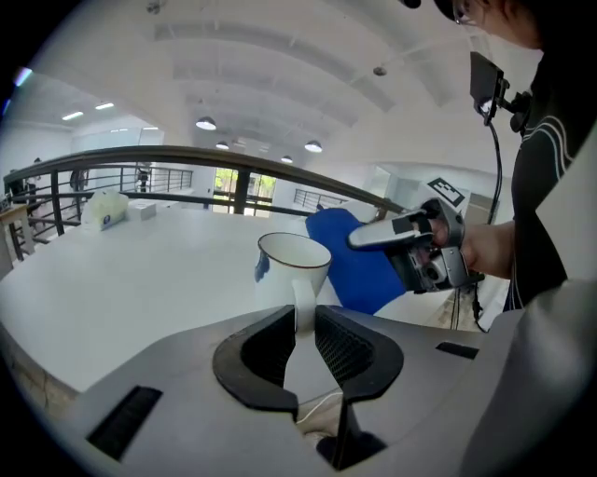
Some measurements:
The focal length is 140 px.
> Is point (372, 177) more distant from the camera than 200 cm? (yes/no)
Yes
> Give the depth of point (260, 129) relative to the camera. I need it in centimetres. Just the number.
441
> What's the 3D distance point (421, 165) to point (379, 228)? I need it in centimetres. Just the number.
398
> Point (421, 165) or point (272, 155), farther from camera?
point (272, 155)
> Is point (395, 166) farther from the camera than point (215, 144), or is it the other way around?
point (215, 144)
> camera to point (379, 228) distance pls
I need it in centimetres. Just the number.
16
